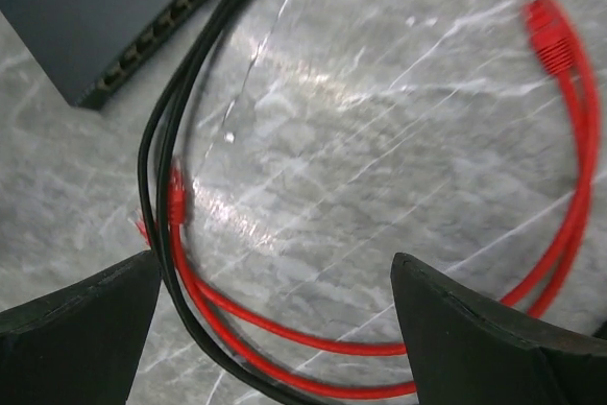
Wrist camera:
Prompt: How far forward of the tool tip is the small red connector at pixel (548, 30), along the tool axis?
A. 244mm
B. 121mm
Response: B

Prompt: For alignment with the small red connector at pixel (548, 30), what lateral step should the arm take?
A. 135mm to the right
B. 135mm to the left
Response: A

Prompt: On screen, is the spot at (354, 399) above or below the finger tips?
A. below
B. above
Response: A

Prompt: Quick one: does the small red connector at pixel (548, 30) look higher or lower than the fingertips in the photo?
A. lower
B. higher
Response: B

